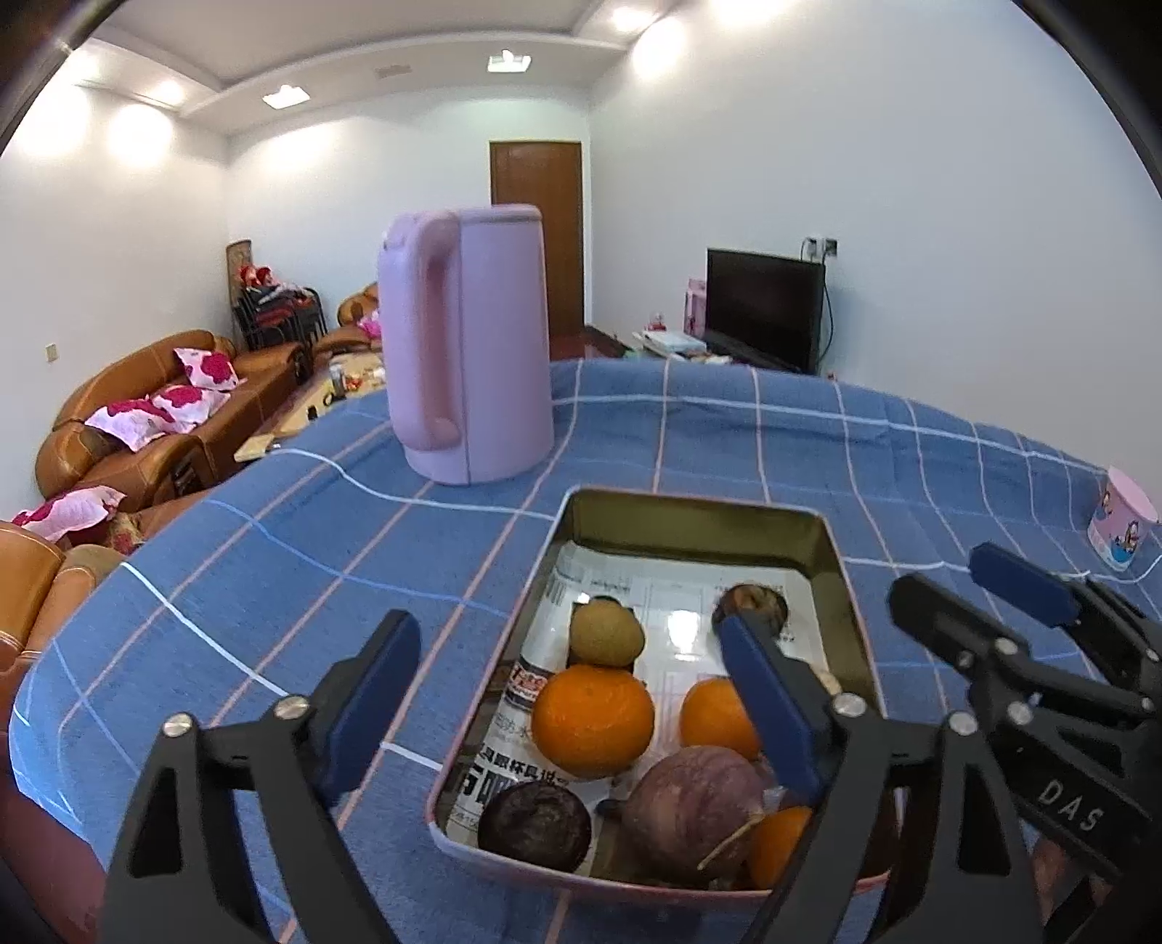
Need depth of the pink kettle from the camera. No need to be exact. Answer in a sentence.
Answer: It's 0.29 m away.
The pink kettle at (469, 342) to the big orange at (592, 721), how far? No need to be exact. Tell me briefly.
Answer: Straight line: 0.25 m.
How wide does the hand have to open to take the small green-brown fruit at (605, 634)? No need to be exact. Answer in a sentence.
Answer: That'd be about 0.03 m.
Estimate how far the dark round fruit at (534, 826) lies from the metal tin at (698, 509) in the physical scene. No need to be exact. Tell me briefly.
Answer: Estimated: 0.18 m.
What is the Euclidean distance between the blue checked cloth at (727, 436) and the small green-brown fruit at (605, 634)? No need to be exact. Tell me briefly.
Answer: 0.28 m
